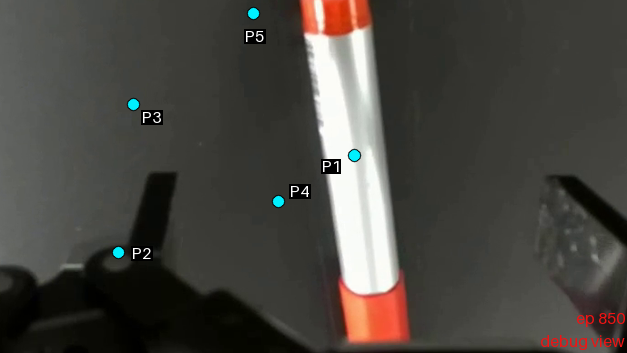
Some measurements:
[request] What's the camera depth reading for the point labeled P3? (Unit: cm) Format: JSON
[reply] {"value_cm": 17.3}
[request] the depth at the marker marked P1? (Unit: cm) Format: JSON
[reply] {"value_cm": 18.1}
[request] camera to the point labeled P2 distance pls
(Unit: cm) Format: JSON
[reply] {"value_cm": 11.6}
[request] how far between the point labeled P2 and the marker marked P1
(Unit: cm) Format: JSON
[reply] {"value_cm": 8.1}
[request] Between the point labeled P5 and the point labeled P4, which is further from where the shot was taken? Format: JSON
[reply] {"value": "point labeled P4"}
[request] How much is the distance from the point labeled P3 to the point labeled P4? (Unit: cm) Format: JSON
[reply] {"value_cm": 5.3}
